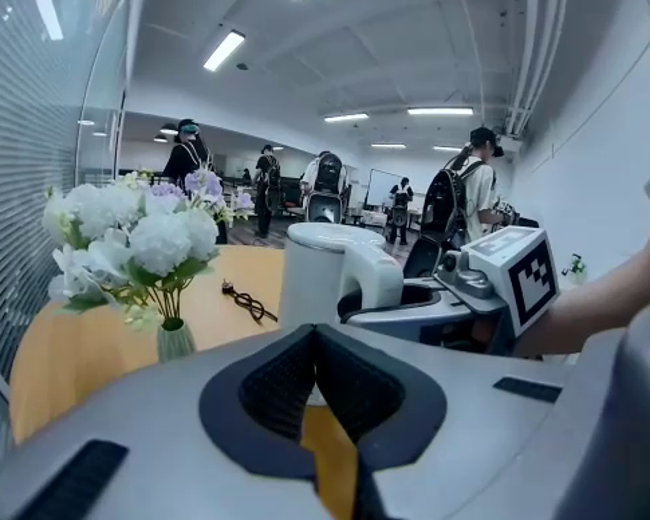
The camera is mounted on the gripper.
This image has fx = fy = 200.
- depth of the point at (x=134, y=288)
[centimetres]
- 10.8 cm
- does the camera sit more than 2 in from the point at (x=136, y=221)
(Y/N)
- Y
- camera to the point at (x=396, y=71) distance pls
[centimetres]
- 259.7 cm
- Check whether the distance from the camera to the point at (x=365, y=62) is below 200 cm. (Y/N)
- N
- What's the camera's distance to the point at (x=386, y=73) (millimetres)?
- 2685 mm
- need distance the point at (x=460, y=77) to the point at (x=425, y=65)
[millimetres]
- 653 mm
